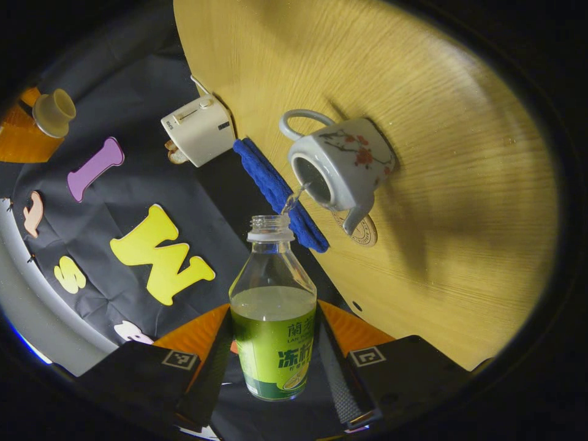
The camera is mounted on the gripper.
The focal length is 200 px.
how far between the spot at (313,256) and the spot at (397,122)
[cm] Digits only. 60.1
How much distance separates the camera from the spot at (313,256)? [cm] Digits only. 65.9
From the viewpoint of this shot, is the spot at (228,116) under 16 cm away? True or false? False
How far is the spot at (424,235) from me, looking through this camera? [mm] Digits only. 144
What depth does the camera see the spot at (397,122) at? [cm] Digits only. 9.7
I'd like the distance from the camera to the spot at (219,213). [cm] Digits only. 55.8
